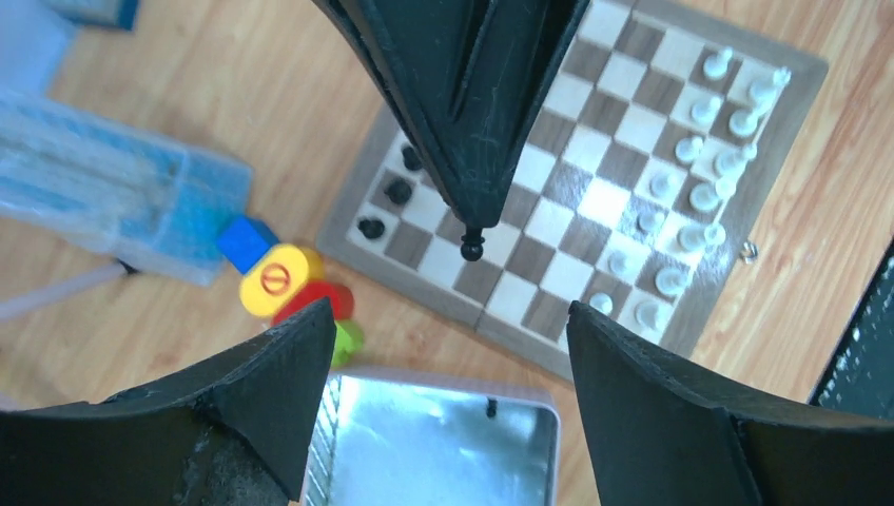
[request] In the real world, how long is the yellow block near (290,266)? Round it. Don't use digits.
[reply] Seven centimetres
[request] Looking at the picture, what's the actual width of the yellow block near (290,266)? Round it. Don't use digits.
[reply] Four centimetres
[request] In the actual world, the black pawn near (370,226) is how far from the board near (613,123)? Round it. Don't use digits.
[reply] Twenty centimetres
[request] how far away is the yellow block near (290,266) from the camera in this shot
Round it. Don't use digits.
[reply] Thirty-five centimetres
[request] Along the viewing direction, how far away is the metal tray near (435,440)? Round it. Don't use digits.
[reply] Thirty-six centimetres
